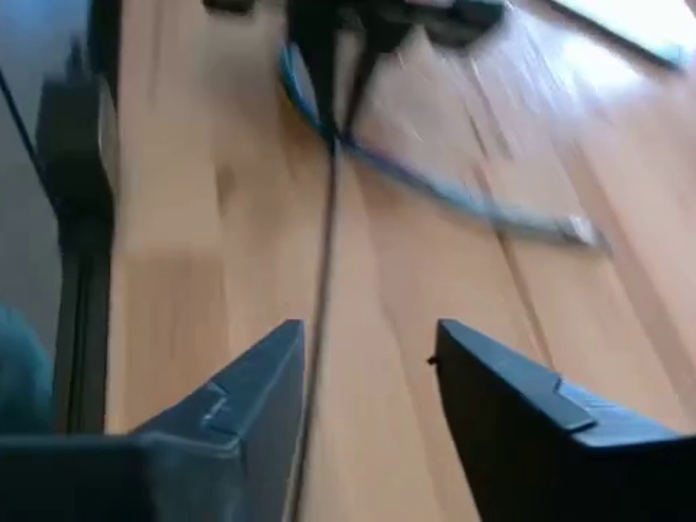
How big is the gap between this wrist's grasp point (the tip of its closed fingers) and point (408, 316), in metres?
0.155

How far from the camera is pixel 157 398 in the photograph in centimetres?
20.2

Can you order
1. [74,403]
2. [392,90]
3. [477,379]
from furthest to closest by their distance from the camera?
[392,90]
[74,403]
[477,379]

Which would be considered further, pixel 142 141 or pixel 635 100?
pixel 635 100

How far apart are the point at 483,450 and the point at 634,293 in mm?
299

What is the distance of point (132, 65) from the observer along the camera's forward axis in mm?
289

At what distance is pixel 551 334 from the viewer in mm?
287

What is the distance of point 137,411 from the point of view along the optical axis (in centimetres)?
19.7

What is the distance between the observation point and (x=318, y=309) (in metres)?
0.247

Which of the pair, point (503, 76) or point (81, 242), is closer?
point (81, 242)

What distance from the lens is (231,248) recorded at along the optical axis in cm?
24.8

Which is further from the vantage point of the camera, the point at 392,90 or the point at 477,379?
the point at 392,90

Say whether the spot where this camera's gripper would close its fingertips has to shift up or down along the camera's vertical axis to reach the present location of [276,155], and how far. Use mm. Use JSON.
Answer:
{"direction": "up", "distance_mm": 83}

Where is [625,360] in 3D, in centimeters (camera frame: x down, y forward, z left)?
(6.2, 29.5, -17.2)

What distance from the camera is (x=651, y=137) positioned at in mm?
429

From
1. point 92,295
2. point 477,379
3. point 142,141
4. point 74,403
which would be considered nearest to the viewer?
point 477,379

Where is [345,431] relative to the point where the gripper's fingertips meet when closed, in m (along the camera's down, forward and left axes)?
(0.061, 0.111, 0.008)

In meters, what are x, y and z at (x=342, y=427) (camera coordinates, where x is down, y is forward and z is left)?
(0.078, 0.221, 0.003)

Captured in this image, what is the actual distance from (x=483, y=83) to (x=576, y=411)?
0.375 meters

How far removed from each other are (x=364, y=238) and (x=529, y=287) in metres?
0.111

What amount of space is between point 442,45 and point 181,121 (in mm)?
181

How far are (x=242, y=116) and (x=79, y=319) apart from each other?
0.158 meters

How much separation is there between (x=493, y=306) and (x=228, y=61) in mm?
236

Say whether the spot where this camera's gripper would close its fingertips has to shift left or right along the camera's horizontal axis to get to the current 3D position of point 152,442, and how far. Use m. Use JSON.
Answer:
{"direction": "left", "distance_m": 0.021}

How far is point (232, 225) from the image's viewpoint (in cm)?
25.5

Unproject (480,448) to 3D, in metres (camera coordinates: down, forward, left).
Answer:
(0.033, 0.082, -0.023)

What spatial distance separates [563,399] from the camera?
0.224 ft
